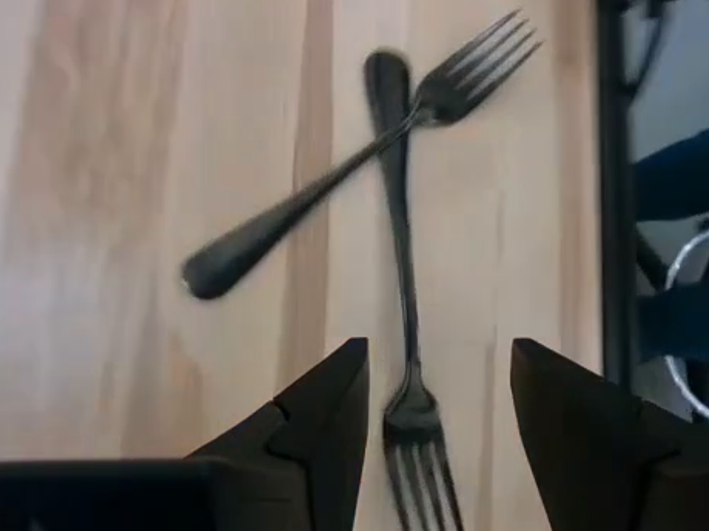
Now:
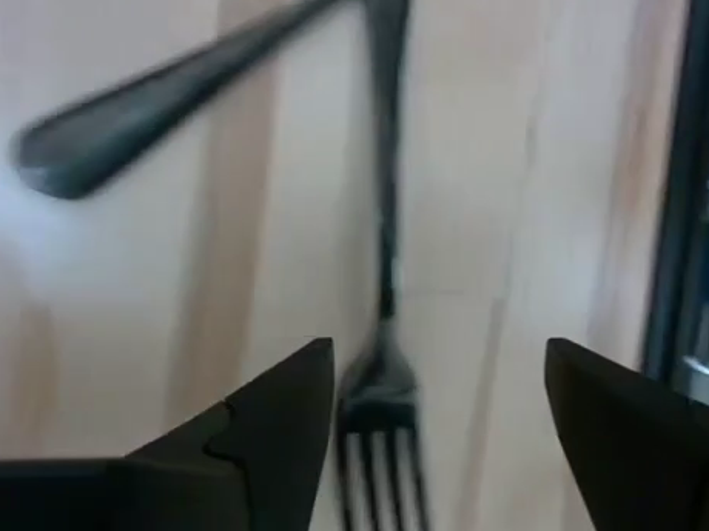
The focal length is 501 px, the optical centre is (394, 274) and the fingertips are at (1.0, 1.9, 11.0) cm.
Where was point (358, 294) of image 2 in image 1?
[393, 354]
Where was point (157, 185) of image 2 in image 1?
[262, 287]
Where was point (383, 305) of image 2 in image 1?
[408, 352]
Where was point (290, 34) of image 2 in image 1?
[337, 185]
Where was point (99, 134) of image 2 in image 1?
[232, 252]
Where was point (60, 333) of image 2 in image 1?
[207, 389]
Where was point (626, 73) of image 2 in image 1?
[560, 180]
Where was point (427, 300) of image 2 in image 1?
[440, 349]
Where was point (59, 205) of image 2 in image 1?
[205, 303]
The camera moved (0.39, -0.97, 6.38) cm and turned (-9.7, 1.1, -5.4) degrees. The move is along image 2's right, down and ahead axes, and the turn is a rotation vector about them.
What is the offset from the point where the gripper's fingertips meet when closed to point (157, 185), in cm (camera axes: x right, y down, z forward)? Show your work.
Same point in image 1: (262, 287)
Lens distortion: small
Without the rotation = (262, 287) rotated by (9.7, -1.1, 5.4) degrees = (253, 188)
Parallax in x = 253 - 157 = 96 px
Pixels from centre = 253 - 394 = -141 px
Depth = (focal length · move right - pixels from centre · move ahead) / parallax = (501 · 0.39 - (-141) · 6.38) / 96 = (195.39 - (-899.58)) / 96 = 1094.97 / 96 = 11.4 cm
Right of the camera = (x - centre x) · depth / focal length = (157 - 394) · 11.4 / 501 = -5.4 cm
Down from the camera = (y - centre y) · depth / focal length = (185 - 274) · 11.4 / 501 = -2.0 cm
From the fingertips = (right, down, depth) - fingertips = (-5.4, -2.0, 11.4) - (1.0, 1.9, 11.0) = (-6.4, -3.9, 0.4) cm
Between the fingers? no
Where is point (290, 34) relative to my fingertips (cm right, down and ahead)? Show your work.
Same point in image 1: (337, 185)
Lens distortion: small
Without the rotation = (337, 185) rotated by (9.7, -1.1, 5.4) degrees = (337, 88)
Parallax in y = 88 - 34 = 54 px
Pixels from centre = 88 - 274 = -186 px
Depth = (focal length · move down - pixels from centre · move ahead) / parallax = (501 · (-0.97) - (-186) · 6.38) / 54 = (-485.97 - (-1186.68)) / 54 = 700.71 / 54 = 13.0 cm
Right of the camera = (x - centre x) · depth / focal length = (290 - 394) · 13.0 / 501 = -2.7 cm
Down from the camera = (y - centre y) · depth / focal length = (34 - 274) · 13.0 / 501 = -6.2 cm
From the fingertips = (right, down, depth) - fingertips = (-2.7, -6.2, 13.0) - (1.0, 1.9, 11.0) = (-3.7, -8.1, 2.0) cm
Between the fingers? no
